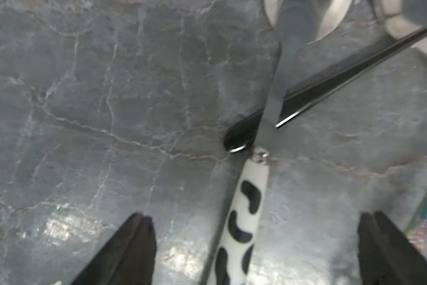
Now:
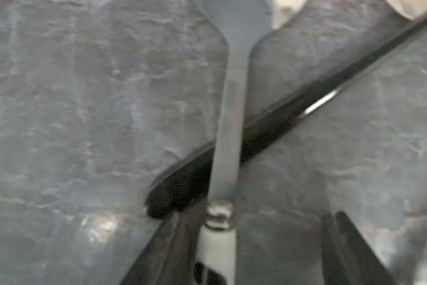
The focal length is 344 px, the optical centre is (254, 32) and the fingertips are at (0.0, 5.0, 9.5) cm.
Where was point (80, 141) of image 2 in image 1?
[182, 104]
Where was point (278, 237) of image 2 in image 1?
[308, 176]
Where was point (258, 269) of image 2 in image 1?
[295, 196]
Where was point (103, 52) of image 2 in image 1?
[202, 44]
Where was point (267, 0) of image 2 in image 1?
[315, 22]
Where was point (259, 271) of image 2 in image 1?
[295, 198]
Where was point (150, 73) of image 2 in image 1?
[232, 61]
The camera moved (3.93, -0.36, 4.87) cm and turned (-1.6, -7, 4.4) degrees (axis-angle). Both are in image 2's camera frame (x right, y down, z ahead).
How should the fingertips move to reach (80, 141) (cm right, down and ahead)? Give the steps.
In image 1: (182, 104)
Lens distortion: small
Corrected for the turn = (182, 104) rotated by (1.6, 7, -4.4) degrees = (230, 96)
Shift in x = 230 - 80 = 150 px
Pixels from centre = 230 - 254 = -24 px
Depth = (focal length * move right - pixels from centre * move ahead) / shift = (344 * 3.93 - (-24) * 4.87) / 150 = (1351.92 - (-116.88)) / 150 = 1468.8 / 150 = 9.8 cm
Right of the camera: about -5.0 cm
Down from the camera: about 2.9 cm
Offset = (right, down, depth) - fingertips = (-5.0, 2.9, 9.8) - (0.0, 5.0, 9.5) = (-5.0, -2.1, 0.3) cm
Would the fingertips close on that exact spot? no
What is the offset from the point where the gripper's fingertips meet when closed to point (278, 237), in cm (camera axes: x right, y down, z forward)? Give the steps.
In image 1: (308, 176)
Lens distortion: small
Corrected for the turn = (308, 176) rotated by (1.6, 7, -4.4) degrees = (362, 163)
Shift in x = 362 - 278 = 84 px
Pixels from centre = 362 - 254 = 108 px
Depth = (focal length * move right - pixels from centre * move ahead) / shift = (344 * 3.93 - 108 * 4.87) / 84 = (1351.92 - 525.96) / 84 = 825.96 / 84 = 9.8 cm
Right of the camera: about 0.7 cm
Down from the camera: about 5.5 cm
Offset = (right, down, depth) - fingertips = (0.7, 5.5, 9.8) - (0.0, 5.0, 9.5) = (0.7, 0.5, 0.3) cm
Would the fingertips close on that exact spot? yes
